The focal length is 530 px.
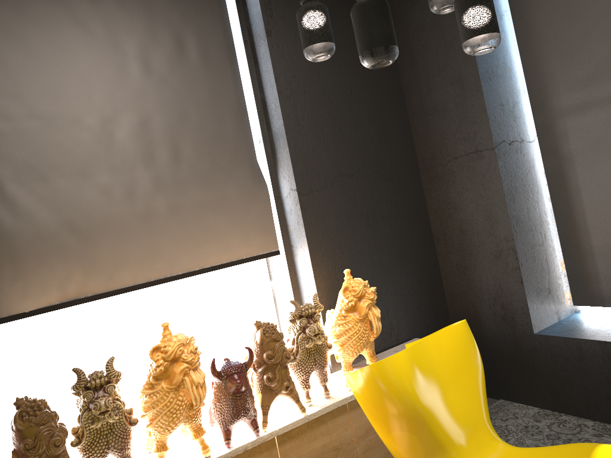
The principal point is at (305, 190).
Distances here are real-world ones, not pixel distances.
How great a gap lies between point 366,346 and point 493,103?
1763 mm

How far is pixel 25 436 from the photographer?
201 cm

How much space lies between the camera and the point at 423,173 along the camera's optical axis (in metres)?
3.93

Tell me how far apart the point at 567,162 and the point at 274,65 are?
2013 millimetres

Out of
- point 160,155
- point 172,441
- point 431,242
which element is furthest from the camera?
point 431,242

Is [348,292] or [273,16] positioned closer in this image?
[348,292]

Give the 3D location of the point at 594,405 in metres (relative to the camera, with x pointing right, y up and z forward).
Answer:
(1.69, -1.26, 3.09)

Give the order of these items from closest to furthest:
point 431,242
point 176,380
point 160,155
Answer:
point 176,380 → point 160,155 → point 431,242

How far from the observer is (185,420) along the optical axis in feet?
7.73

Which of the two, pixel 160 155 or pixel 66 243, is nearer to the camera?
pixel 66 243

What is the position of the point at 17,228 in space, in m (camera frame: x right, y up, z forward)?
(-1.45, -0.19, 2.65)

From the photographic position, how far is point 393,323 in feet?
11.9

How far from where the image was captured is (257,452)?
255cm

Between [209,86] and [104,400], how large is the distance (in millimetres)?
1953

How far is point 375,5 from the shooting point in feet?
5.21

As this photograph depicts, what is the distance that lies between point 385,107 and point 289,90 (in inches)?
32.4

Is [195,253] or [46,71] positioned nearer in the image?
[46,71]

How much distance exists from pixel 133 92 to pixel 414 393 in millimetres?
2226

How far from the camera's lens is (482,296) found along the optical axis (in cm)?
365

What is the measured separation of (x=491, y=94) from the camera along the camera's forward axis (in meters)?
3.45

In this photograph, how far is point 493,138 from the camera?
339cm

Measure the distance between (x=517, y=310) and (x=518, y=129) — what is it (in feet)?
3.94

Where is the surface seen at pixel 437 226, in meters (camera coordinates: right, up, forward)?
(0.98, -0.27, 3.89)
